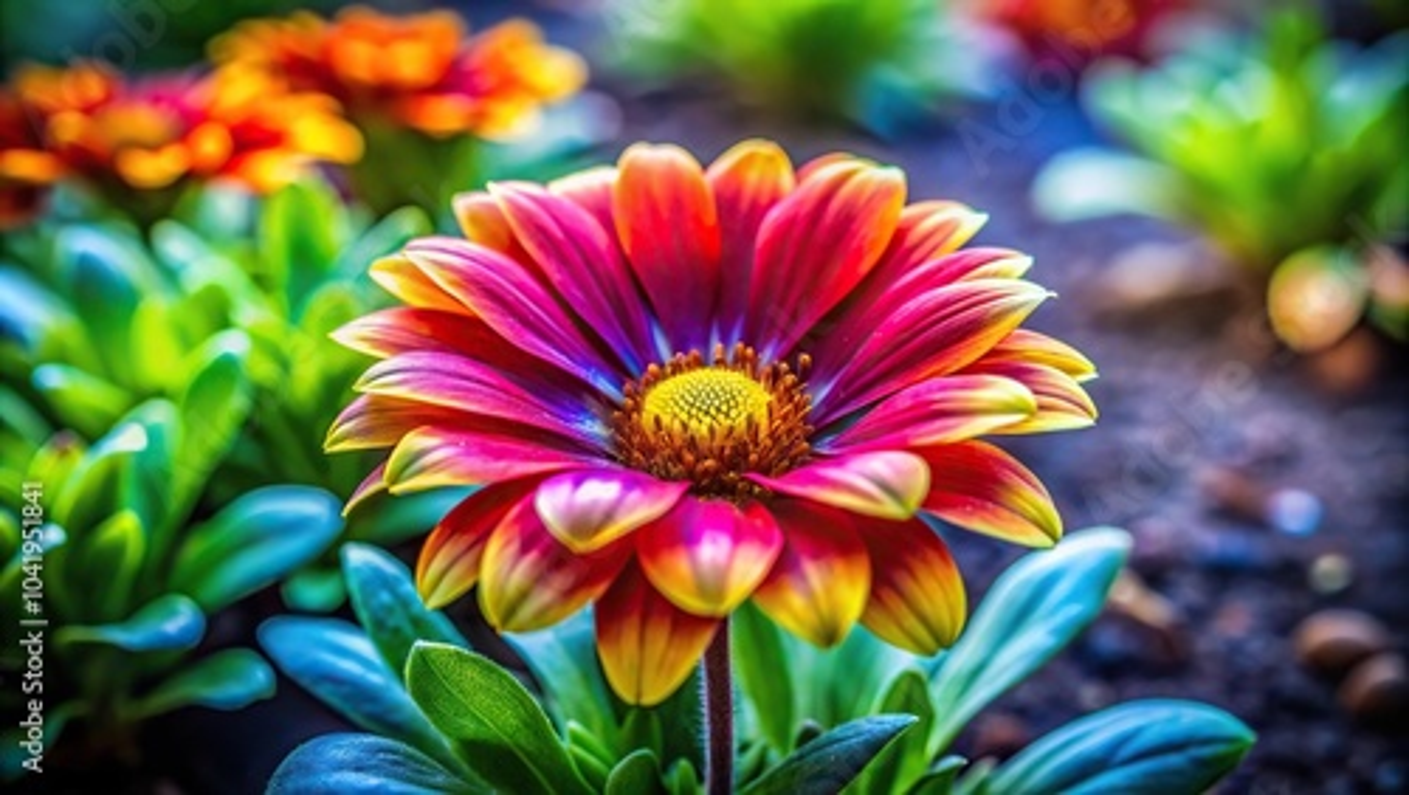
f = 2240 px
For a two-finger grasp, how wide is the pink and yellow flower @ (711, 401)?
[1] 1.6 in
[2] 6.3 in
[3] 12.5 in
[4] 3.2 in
[4]
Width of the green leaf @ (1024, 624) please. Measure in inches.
0.5 in.
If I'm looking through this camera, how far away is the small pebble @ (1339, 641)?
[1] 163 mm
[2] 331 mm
[2]
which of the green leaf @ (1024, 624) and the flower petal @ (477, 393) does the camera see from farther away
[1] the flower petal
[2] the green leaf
[2]
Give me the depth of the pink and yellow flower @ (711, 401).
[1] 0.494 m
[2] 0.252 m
[2]
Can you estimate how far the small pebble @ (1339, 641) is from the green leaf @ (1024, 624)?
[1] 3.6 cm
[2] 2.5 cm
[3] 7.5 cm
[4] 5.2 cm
[3]
